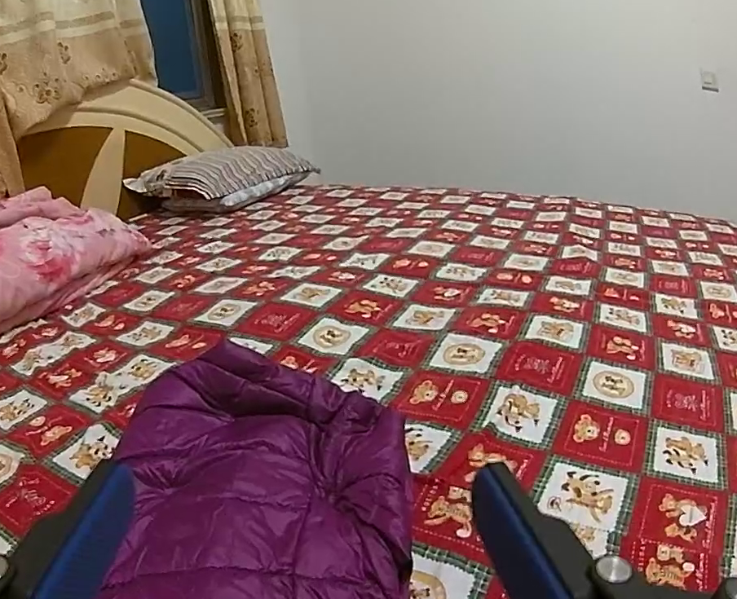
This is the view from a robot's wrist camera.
- Does the red teddy-bear bedspread at 597,314 appear closer to the camera than the striped pillow at 223,173 in this picture?
(A) No
(B) Yes
- B
- How much distance lies between the folded pink floral blanket at 11,266 and the purple puffer jacket at 254,535, point to point?
(A) 92.2 inches
(B) 53.8 inches
(C) 157.9 inches
(D) 31.4 inches
- D
- What distance separates the purple puffer jacket at 254,535 from the camera?
(A) 6.3 inches
(B) 11.2 inches
- B
- Point 68,295 or the folded pink floral blanket at 11,266: which one is farther away from the camera?
(A) point 68,295
(B) the folded pink floral blanket at 11,266
- A
- Tell me the distance from the camera to point 297,117.
(A) 262.4 inches
(B) 95.2 inches
(C) 158.1 inches
(D) 435.5 inches
- B
- What's the length of the vector from point 181,187 to the striped pillow at 223,173?
(A) 51.6 inches
(B) 24.5 inches
(C) 11.6 inches
(D) 5.5 inches
- D
